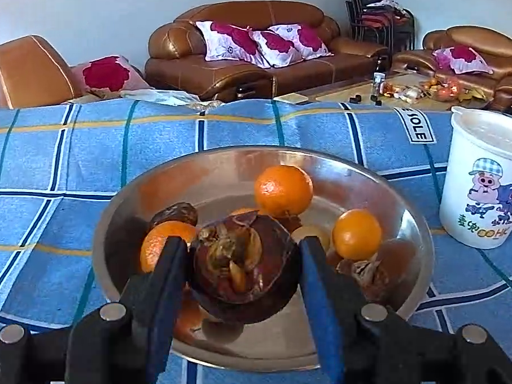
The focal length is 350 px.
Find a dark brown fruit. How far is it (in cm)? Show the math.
Position in the image: (246, 265)
Endpoints: (193, 290), (296, 247)
Size in the image = √((296 − 193)² + (290 − 247)²) = 112 px
True size ≈ 3.7 cm
Depth = focal length × true size / size in the image = 350 × 3.7 / 112 = 11.6 cm
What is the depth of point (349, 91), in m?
1.77
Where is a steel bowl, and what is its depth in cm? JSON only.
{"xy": [215, 181], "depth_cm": 31.8}
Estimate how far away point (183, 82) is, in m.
2.23
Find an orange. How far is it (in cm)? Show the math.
Position in the image: (284, 189)
Endpoints: (255, 195), (312, 186)
Size in the image = √((312 − 255)² + (195 − 186)²) = 58 px
True size ≈ 4.7 cm
Depth = focal length × true size / size in the image = 350 × 4.7 / 58 = 28.4 cm
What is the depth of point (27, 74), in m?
1.12
